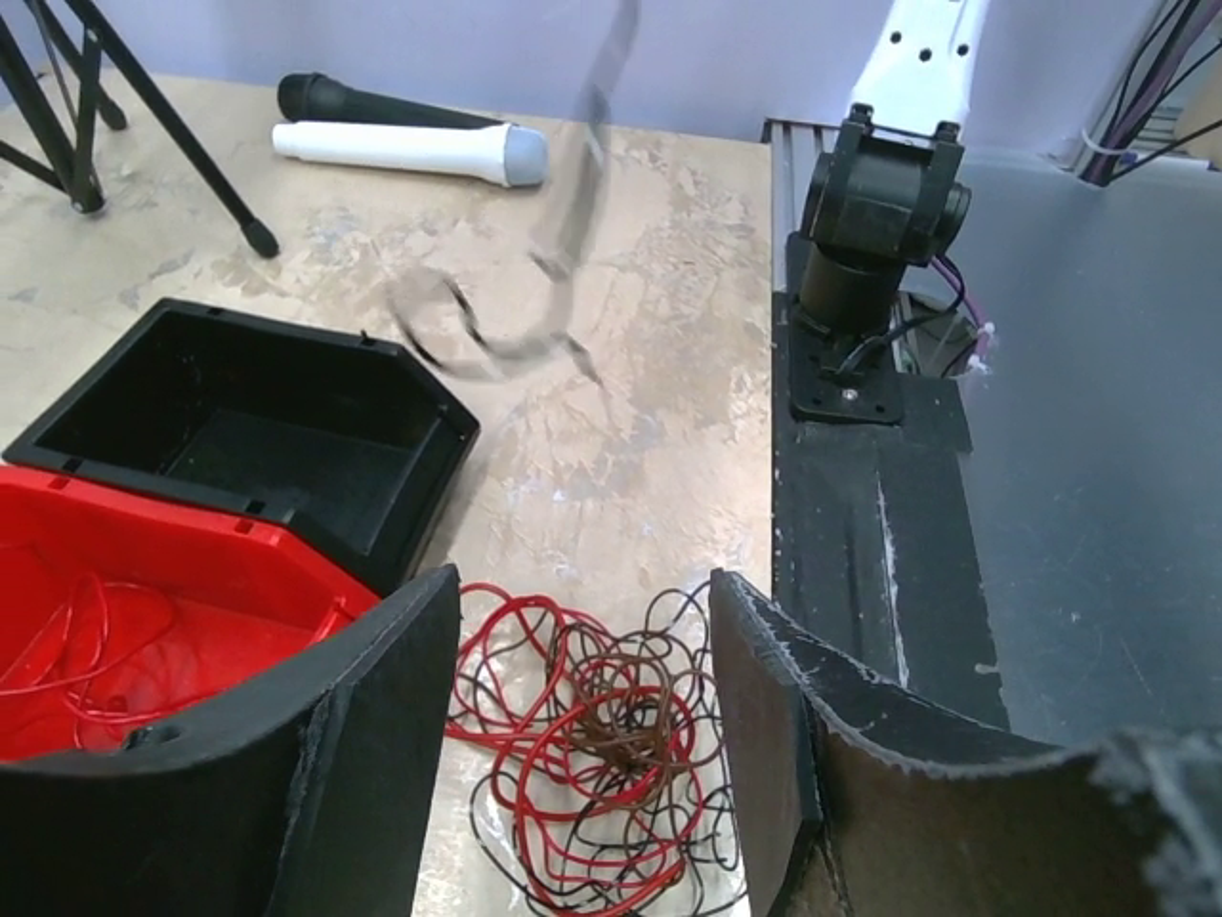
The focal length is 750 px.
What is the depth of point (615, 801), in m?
0.318
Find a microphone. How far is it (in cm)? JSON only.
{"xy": [506, 153], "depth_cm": 60.0}
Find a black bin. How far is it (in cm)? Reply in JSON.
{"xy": [312, 430], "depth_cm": 44.7}
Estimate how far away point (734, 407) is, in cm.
48.3
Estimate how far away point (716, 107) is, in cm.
71.3
